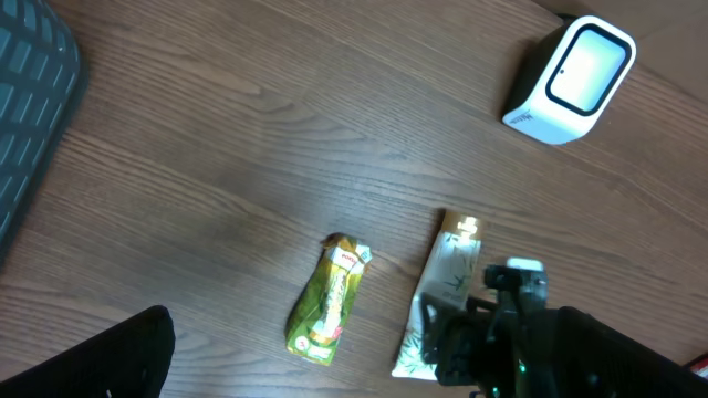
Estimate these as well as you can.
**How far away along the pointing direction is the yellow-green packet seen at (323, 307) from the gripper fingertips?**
8.6 in

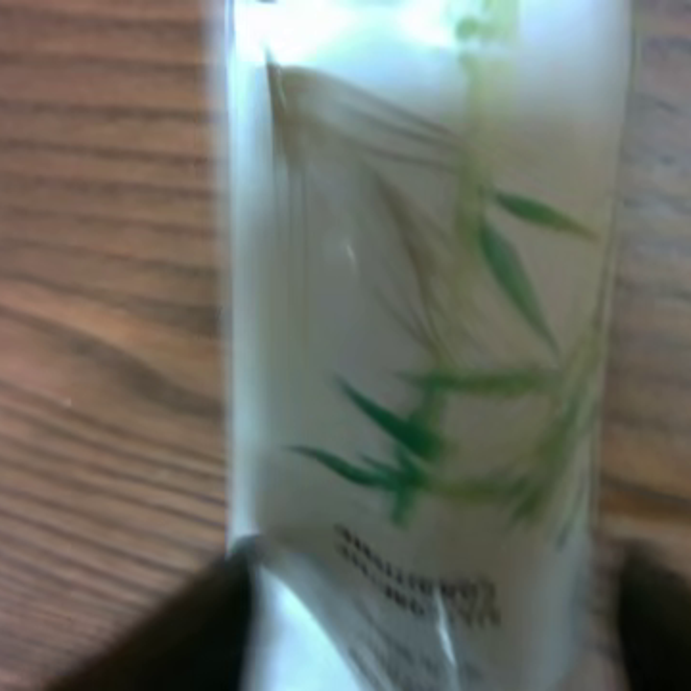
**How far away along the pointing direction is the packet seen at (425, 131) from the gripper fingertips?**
1.1 in

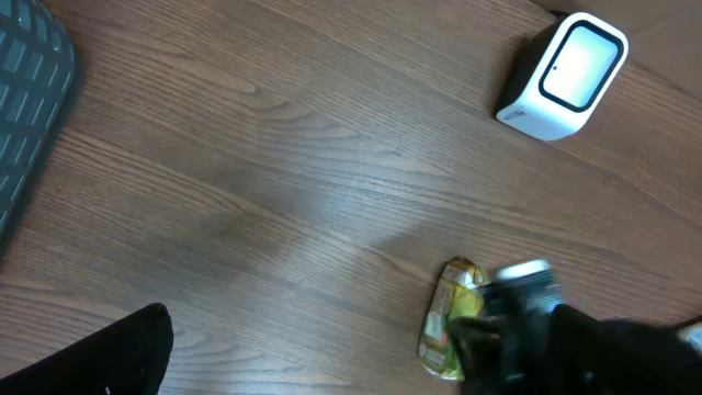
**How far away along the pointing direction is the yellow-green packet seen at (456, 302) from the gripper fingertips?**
10.0 in

